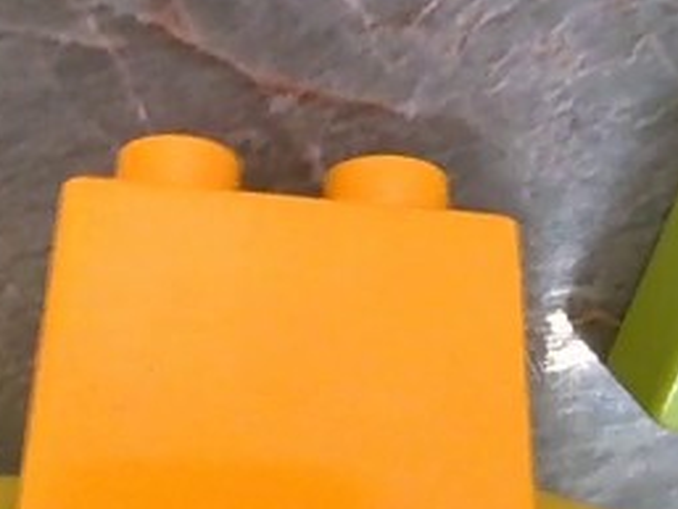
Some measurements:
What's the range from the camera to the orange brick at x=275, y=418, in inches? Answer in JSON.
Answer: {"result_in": 2.6}
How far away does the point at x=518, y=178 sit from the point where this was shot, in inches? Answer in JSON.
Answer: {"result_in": 3.5}
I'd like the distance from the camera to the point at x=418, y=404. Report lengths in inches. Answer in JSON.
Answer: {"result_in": 2.7}
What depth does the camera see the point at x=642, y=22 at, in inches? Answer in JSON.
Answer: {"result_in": 3.3}
